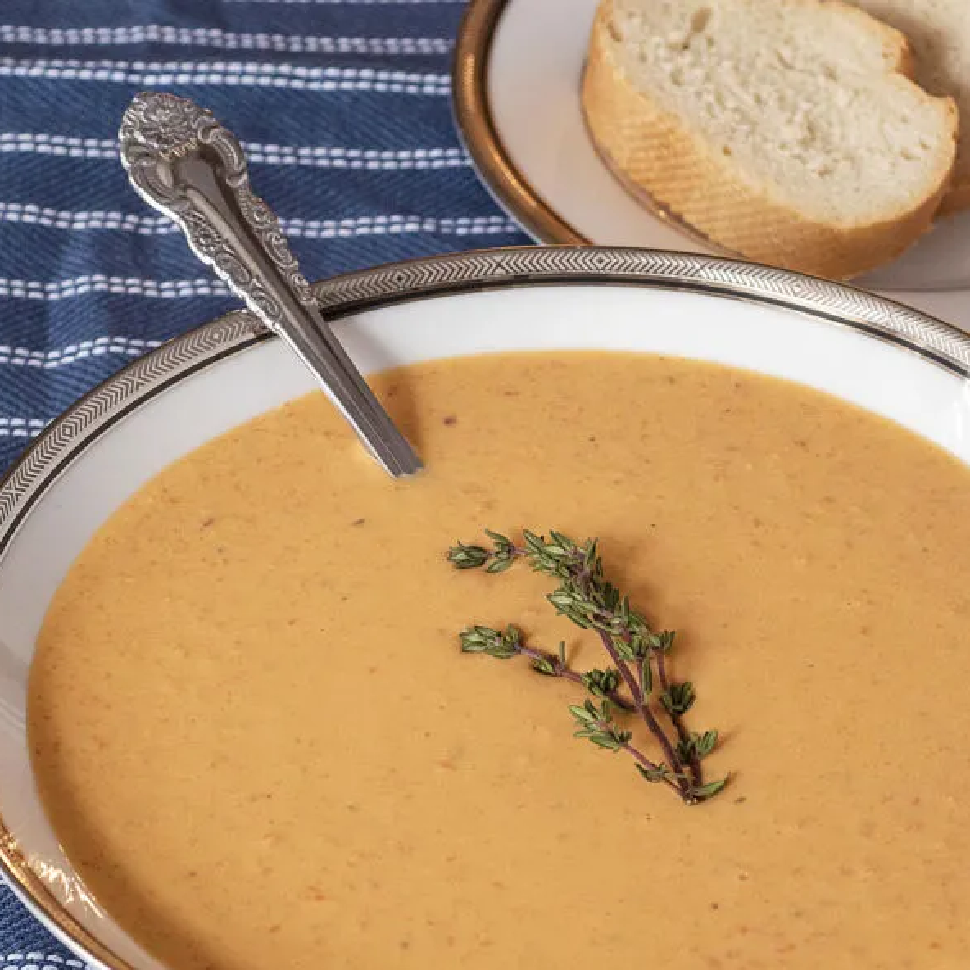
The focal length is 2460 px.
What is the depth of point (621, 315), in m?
0.481
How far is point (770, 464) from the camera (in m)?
0.464
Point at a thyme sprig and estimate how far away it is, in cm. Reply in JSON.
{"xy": [621, 648], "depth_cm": 42.6}
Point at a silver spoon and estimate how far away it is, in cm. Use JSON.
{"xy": [248, 248], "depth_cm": 46.1}
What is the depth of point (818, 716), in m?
0.423
